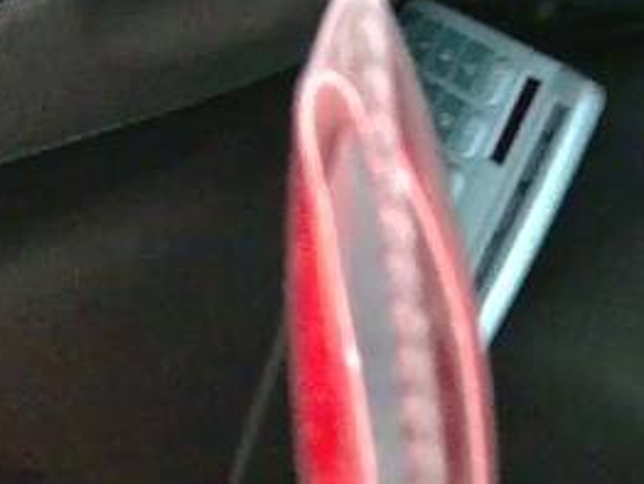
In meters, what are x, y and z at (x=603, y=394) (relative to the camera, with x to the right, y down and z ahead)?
(0.092, 0.050, 0.307)

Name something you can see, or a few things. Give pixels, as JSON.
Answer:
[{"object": "grey calculator", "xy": [505, 168]}]

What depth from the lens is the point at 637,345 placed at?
0.304m

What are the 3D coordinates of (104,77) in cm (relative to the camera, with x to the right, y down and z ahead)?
(-4.5, -3.4, 20.4)

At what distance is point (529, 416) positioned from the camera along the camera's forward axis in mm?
320

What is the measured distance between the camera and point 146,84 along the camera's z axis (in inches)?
8.29

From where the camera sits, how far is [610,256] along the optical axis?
316 millimetres

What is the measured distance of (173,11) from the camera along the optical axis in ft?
0.690

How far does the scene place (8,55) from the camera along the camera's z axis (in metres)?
0.190

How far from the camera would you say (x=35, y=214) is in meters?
0.212

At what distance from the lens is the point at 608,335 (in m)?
0.310
